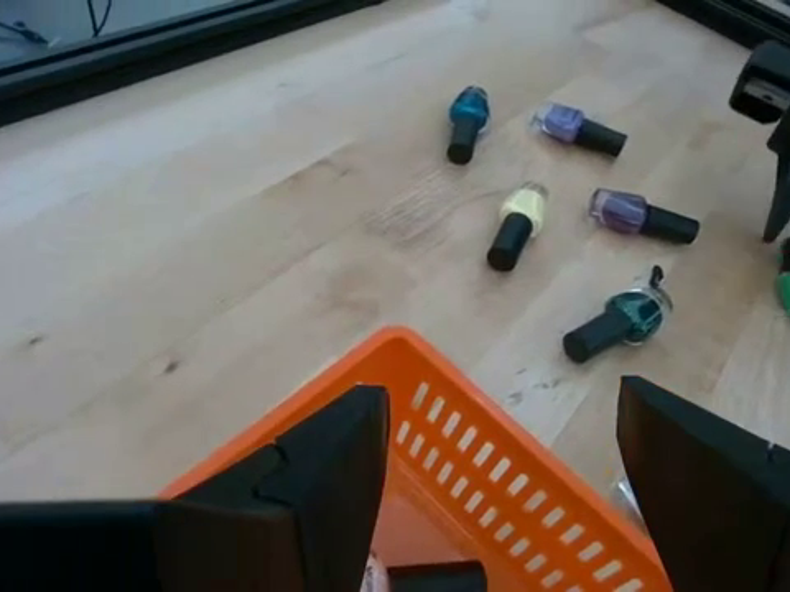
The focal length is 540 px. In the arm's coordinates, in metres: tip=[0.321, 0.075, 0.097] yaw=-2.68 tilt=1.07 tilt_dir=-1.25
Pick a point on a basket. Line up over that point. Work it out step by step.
Basket: pixel (486, 502)
Going straight down, the gripper lands at: (410, 541)
Error right in the image ≈ 0.021 m
Error up in the image ≈ 0.009 m
Image right, in the arm's axes = (cos(yaw), sin(yaw)) = (cos(-2.68), sin(-2.68)) = (-0.895, -0.445)
Image up, in the arm's axes = (-sin(yaw), cos(yaw)) = (0.445, -0.895)
Move = error right × image right + error up × image up = 0.021 × (-0.895, -0.445) + 0.009 × (0.445, -0.895) = (-0.015, -0.017) m
Goal = tip + move = (0.321, 0.075) + (-0.015, -0.017) = (0.306, 0.058) m
Distance to move = √((-0.015)² + (-0.017)²) = 0.023 m
Lined up to begin with (within 0.02 m)? 0.023 ≥ 0.02, so no
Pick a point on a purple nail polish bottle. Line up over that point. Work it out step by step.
Purple nail polish bottle: pixel (621, 211)
Going straight down, the gripper lands at: (410, 541)
Error right in the image ≈ 0.108 m
Error up in the image ≈ 0.180 m
Image right, in the arm's axes = (cos(yaw), sin(yaw)) = (cos(-2.68), sin(-2.68)) = (-0.895, -0.445)
Image up, in the arm's axes = (-sin(yaw), cos(yaw)) = (0.445, -0.895)
Move = error right × image right + error up × image up = 0.108 × (-0.895, -0.445) + 0.180 × (0.445, -0.895) = (-0.017, -0.209) m
Goal = tip + move = (0.321, 0.075) + (-0.017, -0.209) = (0.304, -0.134) m
Distance to move = √((-0.017)² + (-0.209)²) = 0.210 m
Lined up to begin with (within 0.02 m)? 0.210 ≥ 0.02, so no
